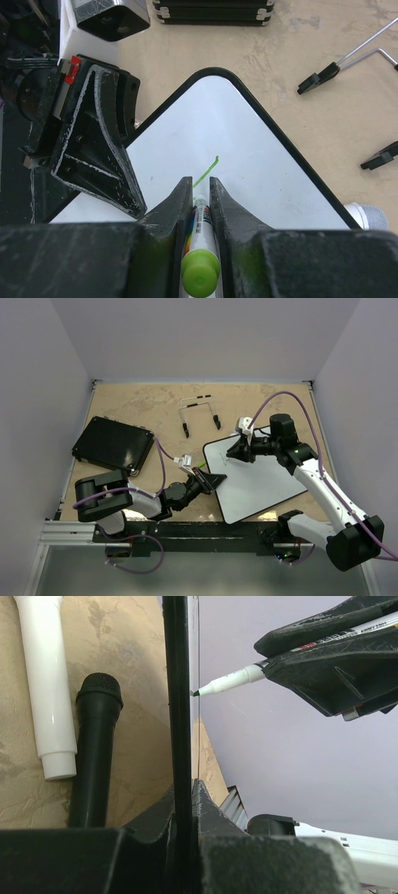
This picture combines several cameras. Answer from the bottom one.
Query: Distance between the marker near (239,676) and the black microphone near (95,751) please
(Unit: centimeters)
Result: 17.1 centimetres
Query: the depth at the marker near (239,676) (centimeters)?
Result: 13.2 centimetres
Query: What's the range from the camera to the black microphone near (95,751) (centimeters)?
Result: 23.9 centimetres
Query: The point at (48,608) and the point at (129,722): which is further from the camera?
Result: the point at (129,722)
